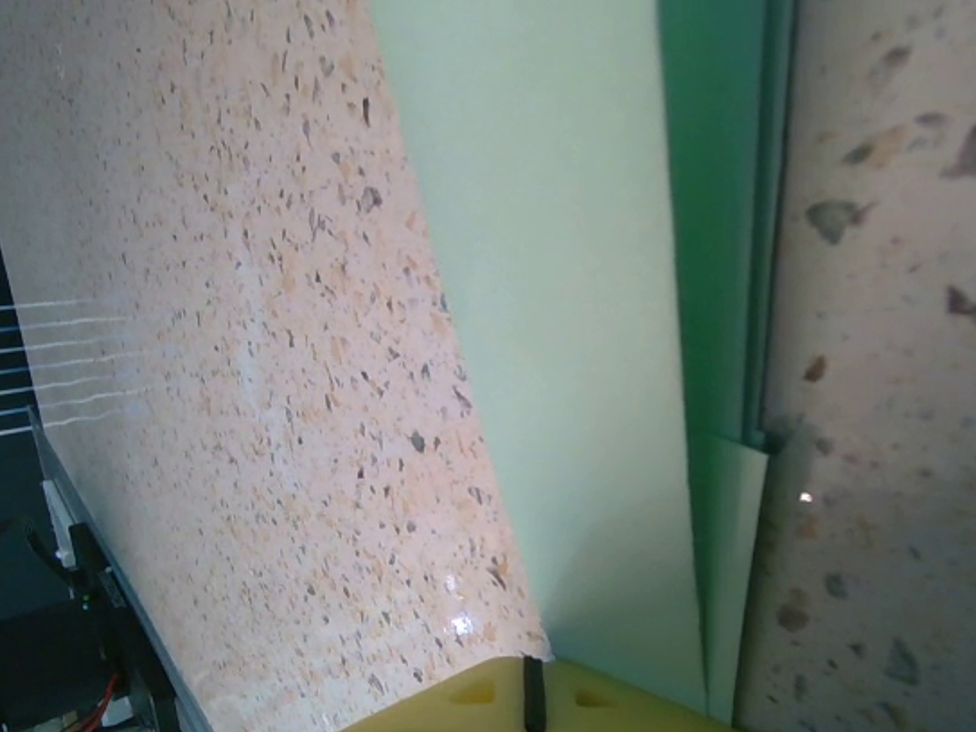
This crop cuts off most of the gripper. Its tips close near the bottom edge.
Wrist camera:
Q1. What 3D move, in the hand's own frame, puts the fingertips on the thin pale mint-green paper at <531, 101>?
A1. 1 millimetre left, 71 millimetres up, 9 millimetres forward

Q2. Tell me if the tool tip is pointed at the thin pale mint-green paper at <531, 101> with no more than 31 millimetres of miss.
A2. no

